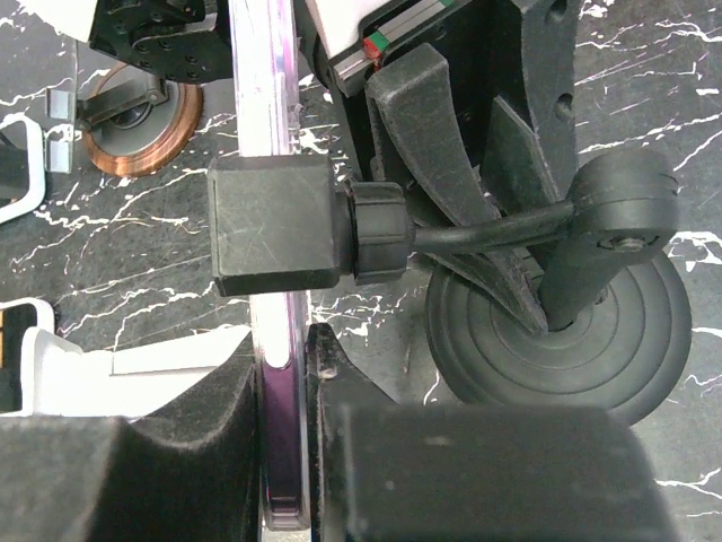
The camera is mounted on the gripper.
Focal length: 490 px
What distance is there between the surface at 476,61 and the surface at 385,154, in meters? 0.042 m
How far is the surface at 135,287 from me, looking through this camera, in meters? 0.297 m
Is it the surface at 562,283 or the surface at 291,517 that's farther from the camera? the surface at 562,283
